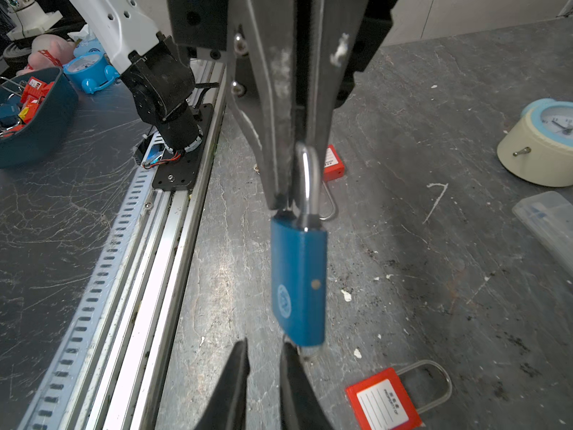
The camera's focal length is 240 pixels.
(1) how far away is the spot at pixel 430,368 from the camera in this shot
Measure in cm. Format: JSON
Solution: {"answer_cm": 23.5}
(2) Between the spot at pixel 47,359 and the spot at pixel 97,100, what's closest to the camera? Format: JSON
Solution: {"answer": "spot at pixel 47,359"}
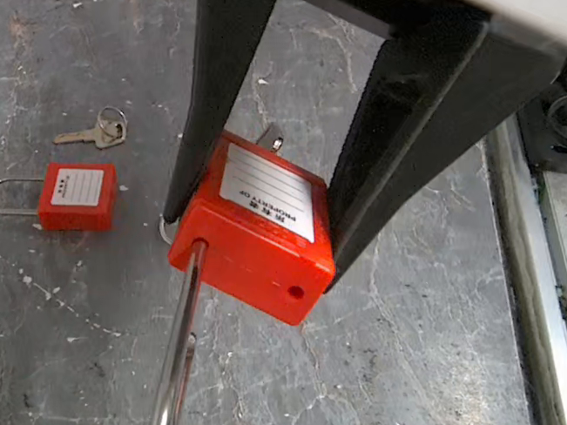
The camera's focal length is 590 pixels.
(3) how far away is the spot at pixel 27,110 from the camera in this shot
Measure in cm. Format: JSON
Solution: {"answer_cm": 41.3}
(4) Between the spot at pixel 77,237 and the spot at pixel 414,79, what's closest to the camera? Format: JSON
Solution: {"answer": "spot at pixel 414,79"}
